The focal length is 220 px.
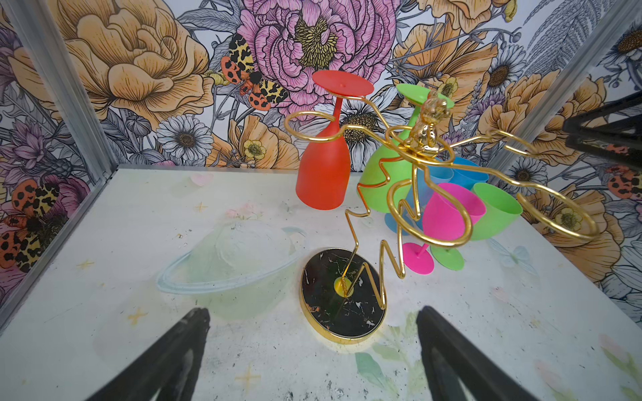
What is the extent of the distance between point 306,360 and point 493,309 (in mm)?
377

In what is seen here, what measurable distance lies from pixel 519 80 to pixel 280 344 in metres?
0.853

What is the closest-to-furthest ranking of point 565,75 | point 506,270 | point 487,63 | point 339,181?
point 339,181 < point 506,270 < point 487,63 < point 565,75

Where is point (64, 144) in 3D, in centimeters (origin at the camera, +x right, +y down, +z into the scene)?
(-50.7, -9.2, 46.0)

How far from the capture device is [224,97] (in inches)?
20.64

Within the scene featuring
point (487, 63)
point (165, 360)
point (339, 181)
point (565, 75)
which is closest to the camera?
point (165, 360)

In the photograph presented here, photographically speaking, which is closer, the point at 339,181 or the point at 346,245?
the point at 339,181

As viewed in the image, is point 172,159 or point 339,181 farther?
point 172,159

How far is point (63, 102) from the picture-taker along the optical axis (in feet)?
1.441

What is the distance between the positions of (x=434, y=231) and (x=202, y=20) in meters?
0.573

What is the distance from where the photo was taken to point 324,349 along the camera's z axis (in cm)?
34.2

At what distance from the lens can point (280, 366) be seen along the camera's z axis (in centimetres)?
31.9

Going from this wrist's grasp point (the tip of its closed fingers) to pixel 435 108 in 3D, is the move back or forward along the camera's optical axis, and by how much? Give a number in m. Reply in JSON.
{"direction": "forward", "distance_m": 0.095}

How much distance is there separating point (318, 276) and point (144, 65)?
0.524 meters

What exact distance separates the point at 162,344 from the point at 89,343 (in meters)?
0.369

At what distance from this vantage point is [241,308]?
0.364m

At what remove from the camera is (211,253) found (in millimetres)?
424

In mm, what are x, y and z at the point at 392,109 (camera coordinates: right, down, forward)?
(215, -212, 615)

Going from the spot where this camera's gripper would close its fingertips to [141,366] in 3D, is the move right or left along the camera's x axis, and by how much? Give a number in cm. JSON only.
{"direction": "left", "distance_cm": 4.7}

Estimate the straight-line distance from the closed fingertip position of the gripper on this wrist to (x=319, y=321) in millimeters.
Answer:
289

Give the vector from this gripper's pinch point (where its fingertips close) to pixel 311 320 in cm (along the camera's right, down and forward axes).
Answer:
(-0.1, 13.8, 26.3)

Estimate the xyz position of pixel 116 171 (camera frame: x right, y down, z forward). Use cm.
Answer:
(-46.1, -4.6, 53.2)

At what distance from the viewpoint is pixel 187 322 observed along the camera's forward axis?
8.0 cm

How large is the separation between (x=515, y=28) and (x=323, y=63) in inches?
18.54

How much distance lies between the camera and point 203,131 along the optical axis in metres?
0.567

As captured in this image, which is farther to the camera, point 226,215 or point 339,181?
point 226,215

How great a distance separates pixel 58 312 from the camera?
319 mm
